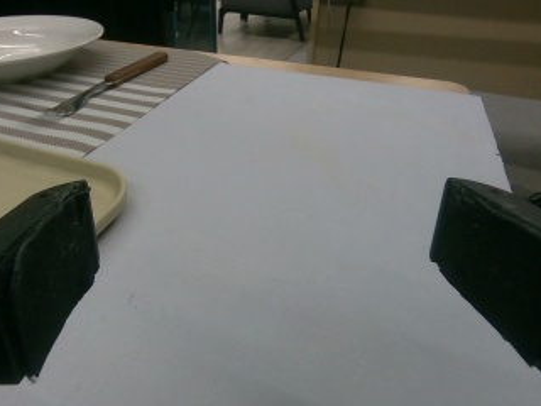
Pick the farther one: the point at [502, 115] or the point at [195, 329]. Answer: Of the two, the point at [502, 115] and the point at [195, 329], the farther is the point at [502, 115].
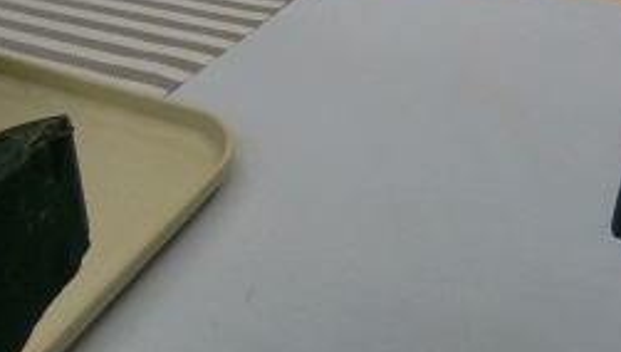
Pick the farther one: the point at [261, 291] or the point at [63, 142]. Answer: Of the two, the point at [261, 291] and the point at [63, 142], the farther is the point at [261, 291].
